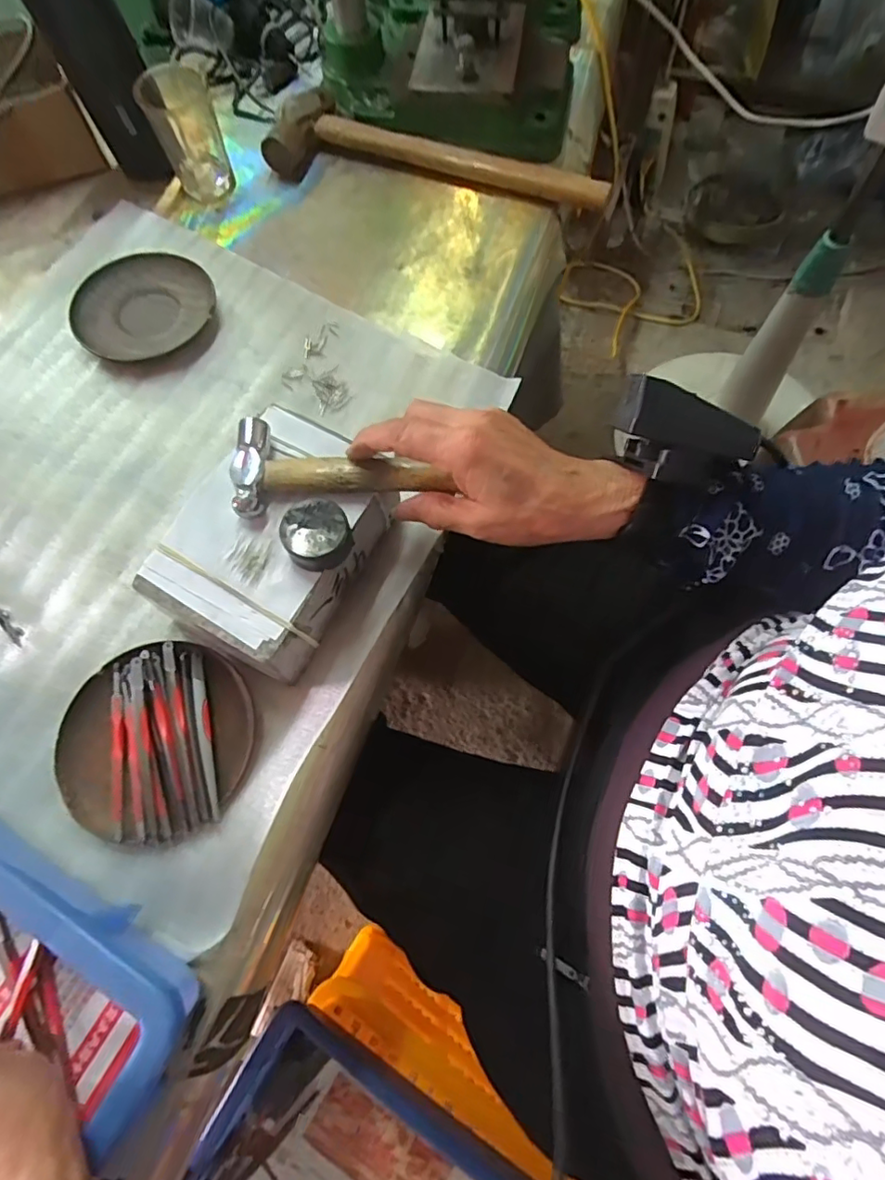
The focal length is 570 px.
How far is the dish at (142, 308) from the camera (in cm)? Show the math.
Edge pixels: (69, 306), (216, 306)
Real size ~ 12.0 cm
Size in the image = 216 - 69 = 147 px
Depth = focal length * real size / size in the image = 570 * 12.0 / 147 = 46.5 cm
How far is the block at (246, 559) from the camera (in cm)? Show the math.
Edge pixels: (330, 430), (204, 642)
Real size ~ 15.7 cm
Size in the image = sqrt((330 - 204)**2 + (642 - 430)**2) = 247 px
Depth = focal length * real size / size in the image = 570 * 15.7 / 247 = 36.2 cm
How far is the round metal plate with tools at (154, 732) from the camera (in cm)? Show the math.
Edge pixels: (158, 641), (157, 848)
Real size ~ 12.3 cm
Size in the image = sqrt((158 - 157)**2 + (848 - 641)**2) = 207 px
Depth = focal length * real size / size in the image = 570 * 12.3 / 207 = 33.9 cm
